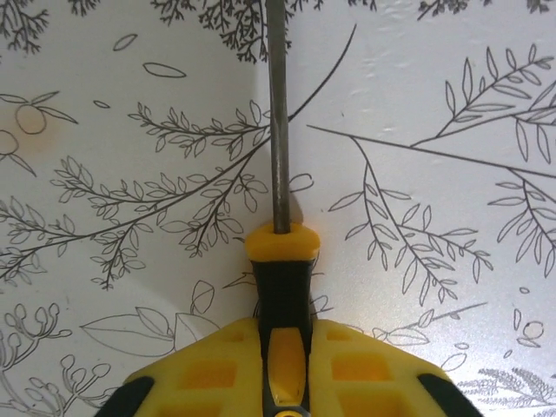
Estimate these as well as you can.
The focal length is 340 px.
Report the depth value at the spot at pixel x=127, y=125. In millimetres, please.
76
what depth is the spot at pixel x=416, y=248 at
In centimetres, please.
8.6
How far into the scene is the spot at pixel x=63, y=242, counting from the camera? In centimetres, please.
8.6
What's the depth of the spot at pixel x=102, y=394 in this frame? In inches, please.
4.0
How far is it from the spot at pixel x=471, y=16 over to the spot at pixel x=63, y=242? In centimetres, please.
10.8
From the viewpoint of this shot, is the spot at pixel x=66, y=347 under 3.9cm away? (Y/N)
N
